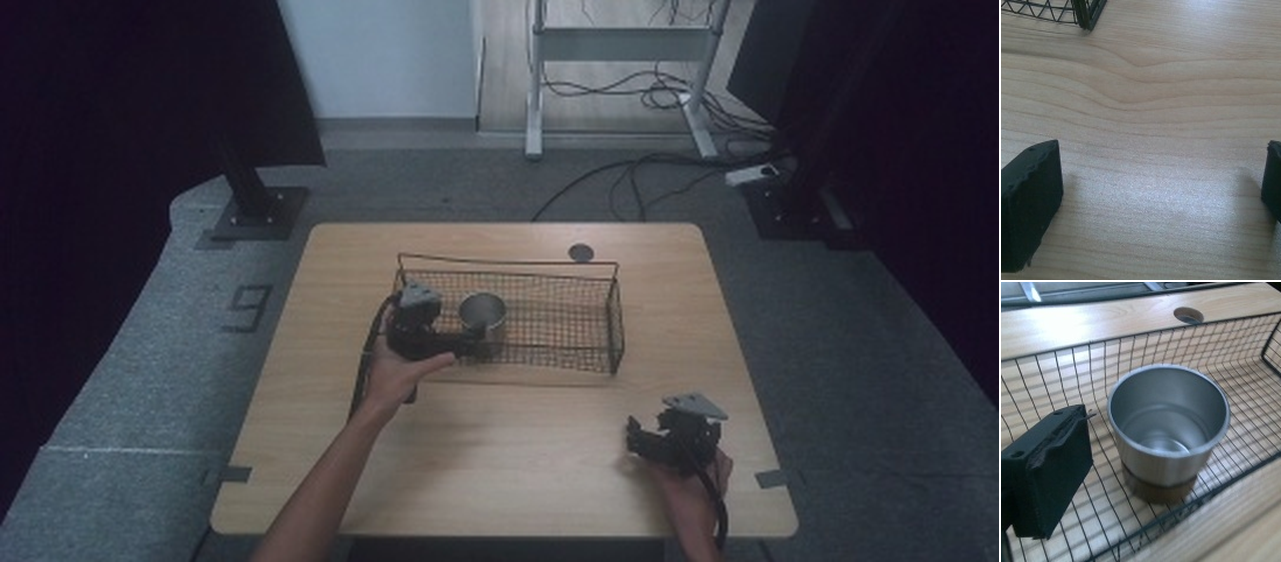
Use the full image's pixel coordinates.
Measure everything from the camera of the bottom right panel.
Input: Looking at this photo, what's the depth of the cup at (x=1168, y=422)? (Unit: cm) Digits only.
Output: 20.7
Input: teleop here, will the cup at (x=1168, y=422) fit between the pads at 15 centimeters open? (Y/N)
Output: Y
